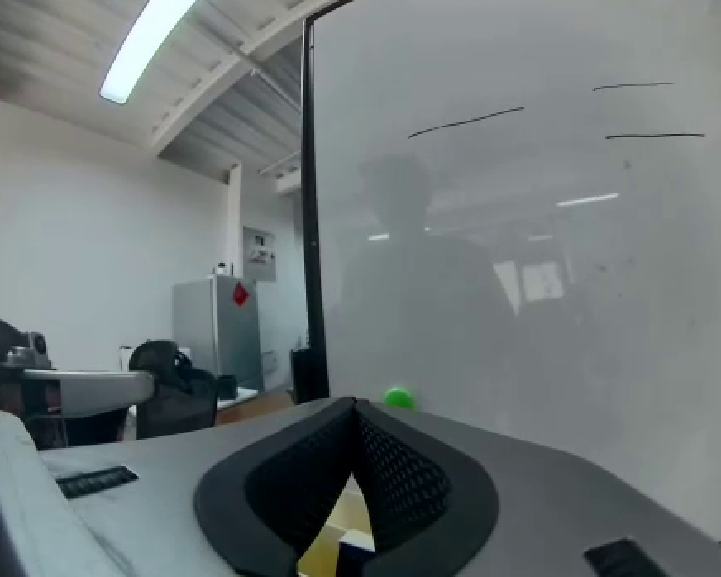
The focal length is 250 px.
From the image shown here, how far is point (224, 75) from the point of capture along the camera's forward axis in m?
1.33

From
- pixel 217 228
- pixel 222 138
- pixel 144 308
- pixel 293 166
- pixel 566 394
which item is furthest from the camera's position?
pixel 293 166

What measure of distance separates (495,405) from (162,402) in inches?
44.11

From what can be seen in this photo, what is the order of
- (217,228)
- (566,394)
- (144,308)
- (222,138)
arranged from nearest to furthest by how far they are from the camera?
(566,394)
(144,308)
(222,138)
(217,228)

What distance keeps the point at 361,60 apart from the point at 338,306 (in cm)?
36.0

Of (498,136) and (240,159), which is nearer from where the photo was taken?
(498,136)

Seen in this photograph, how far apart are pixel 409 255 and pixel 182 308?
244.8cm

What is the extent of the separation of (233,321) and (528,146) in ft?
7.60

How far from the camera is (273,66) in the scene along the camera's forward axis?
153.5 centimetres

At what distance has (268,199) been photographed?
10.457ft

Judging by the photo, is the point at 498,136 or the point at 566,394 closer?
the point at 566,394

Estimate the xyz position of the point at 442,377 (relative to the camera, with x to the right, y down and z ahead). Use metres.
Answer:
(0.078, 0.086, 0.229)

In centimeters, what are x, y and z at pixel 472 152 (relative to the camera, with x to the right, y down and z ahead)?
(11.6, -13.9, 22.4)

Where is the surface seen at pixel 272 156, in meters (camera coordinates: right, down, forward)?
(-1.127, -1.672, 2.819)

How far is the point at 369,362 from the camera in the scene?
26.3cm

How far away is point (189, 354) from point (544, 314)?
6.273ft

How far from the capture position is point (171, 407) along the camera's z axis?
765mm

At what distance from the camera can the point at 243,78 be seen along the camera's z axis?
1625mm

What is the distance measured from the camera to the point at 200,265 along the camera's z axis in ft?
8.11

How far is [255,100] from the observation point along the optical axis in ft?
6.23

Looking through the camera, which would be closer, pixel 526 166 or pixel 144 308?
pixel 526 166

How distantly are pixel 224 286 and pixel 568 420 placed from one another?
7.484 ft

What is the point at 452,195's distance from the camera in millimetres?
233
